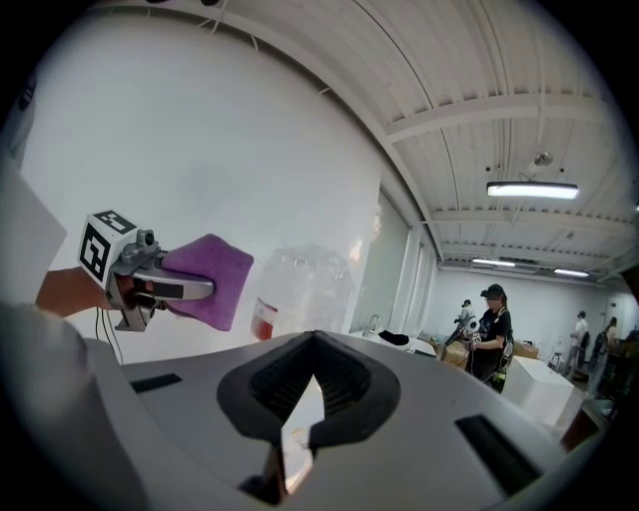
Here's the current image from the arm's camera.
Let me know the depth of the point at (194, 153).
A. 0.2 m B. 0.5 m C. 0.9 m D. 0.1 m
B.

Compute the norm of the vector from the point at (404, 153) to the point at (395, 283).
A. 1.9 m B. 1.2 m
A.

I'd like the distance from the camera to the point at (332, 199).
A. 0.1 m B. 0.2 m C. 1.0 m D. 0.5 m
C.

